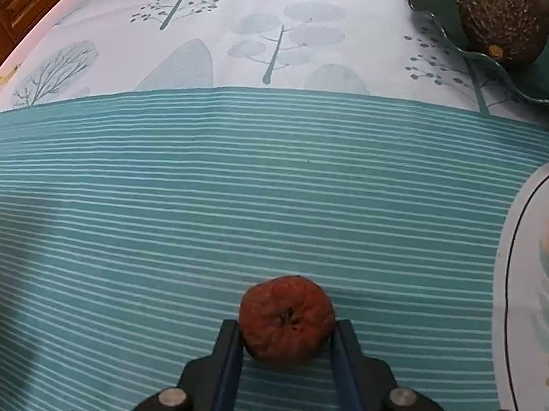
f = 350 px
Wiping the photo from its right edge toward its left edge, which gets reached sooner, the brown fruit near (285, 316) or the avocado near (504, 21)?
The avocado.
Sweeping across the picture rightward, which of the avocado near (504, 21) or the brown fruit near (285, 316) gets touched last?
The avocado.
